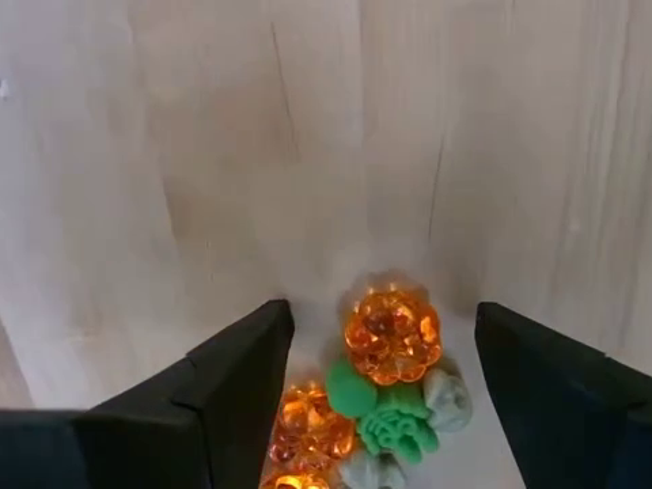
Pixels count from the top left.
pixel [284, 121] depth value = 9 centimetres
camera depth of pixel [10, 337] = 11 centimetres
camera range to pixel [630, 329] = 11 centimetres
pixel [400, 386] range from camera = 11 centimetres
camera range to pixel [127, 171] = 9 centimetres
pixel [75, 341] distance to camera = 11 centimetres
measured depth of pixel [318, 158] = 9 centimetres
